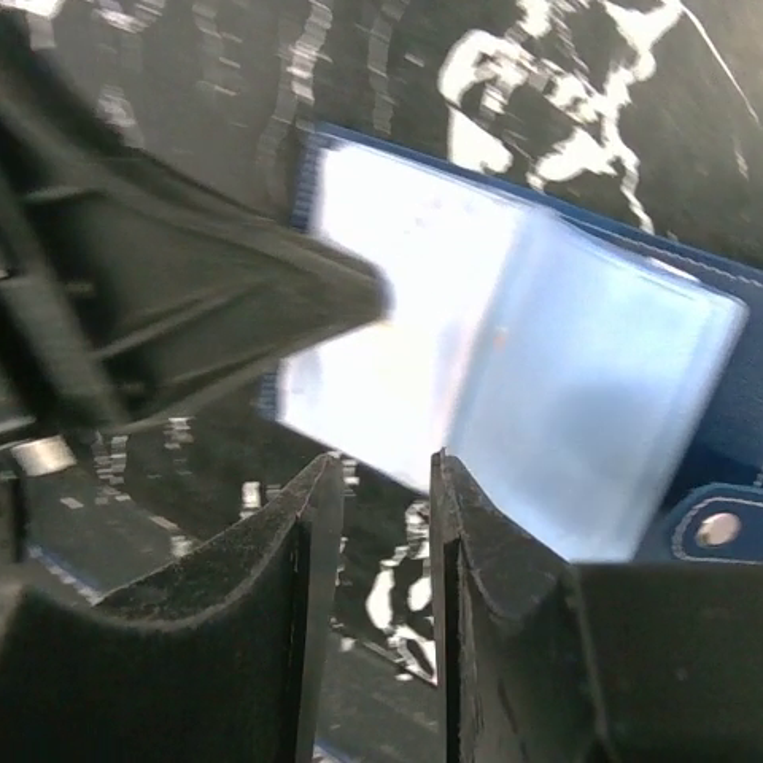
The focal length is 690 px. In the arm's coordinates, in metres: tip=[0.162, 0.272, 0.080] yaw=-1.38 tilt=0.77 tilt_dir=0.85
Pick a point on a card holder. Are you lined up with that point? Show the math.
Card holder: pixel (746, 501)
Going straight down, the gripper lands at: (498, 396)
Offset right in the picture ≈ 0.069 m
Offset up in the picture ≈ -0.012 m
Picture right, in the arm's axes = (cos(yaw), sin(yaw)) = (cos(-1.38), sin(-1.38)) = (0.190, -0.982)
Picture up, in the arm's axes = (-sin(yaw), cos(yaw)) = (0.982, 0.190)
Move = offset right * picture right + offset up * picture up = 0.069 * (0.190, -0.982) + (-0.012) * (0.982, 0.190) = (0.001, -0.070) m
New position = tip + move = (0.162, 0.272) + (0.001, -0.070) = (0.163, 0.202) m
Distance to move = sqrt(0.001^2 + (-0.070)^2) = 0.070 m
Lined up (within 0.02 m)? 0.070 >= 0.02, so no
